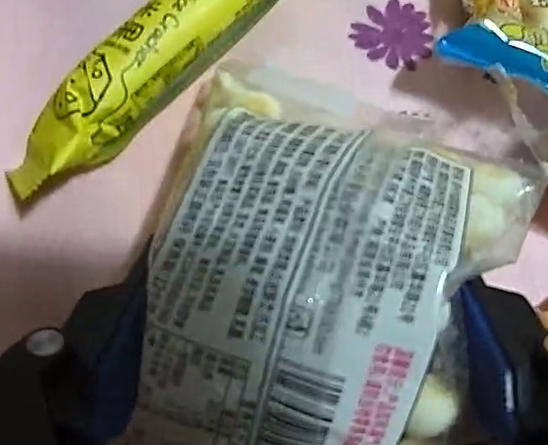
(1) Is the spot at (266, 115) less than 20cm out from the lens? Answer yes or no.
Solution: Yes
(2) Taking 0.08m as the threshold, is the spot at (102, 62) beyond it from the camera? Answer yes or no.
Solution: Yes
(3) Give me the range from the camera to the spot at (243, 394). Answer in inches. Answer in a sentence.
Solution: The spot at (243, 394) lies at roughly 3.5in from the camera.
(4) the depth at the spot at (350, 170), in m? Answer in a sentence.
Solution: From where the picture was taken, the spot at (350, 170) is about 0.101m away.
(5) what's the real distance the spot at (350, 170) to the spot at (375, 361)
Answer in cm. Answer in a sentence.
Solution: The segment joining the spot at (350, 170) and the spot at (375, 361) has a length of 3.9cm.
